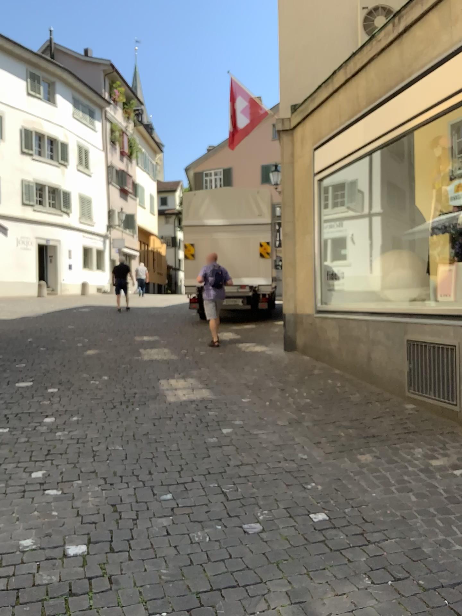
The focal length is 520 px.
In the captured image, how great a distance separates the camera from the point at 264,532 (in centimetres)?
281

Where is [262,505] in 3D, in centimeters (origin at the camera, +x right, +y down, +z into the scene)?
(18, 120, 311)

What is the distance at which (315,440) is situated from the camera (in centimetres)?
422

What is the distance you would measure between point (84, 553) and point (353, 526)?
144 cm

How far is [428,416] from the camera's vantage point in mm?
4781

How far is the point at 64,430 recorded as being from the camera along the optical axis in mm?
4387

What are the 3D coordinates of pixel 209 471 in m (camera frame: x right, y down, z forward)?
(-0.16, 1.15, 3.59)

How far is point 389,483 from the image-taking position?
343 centimetres

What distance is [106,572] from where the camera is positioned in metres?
2.39

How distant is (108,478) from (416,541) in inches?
76.1

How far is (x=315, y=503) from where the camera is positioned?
10.4 feet

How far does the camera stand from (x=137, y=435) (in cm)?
432

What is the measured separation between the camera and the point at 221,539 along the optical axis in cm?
273

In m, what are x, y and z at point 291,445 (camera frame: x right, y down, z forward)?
(0.47, 1.11, 4.11)
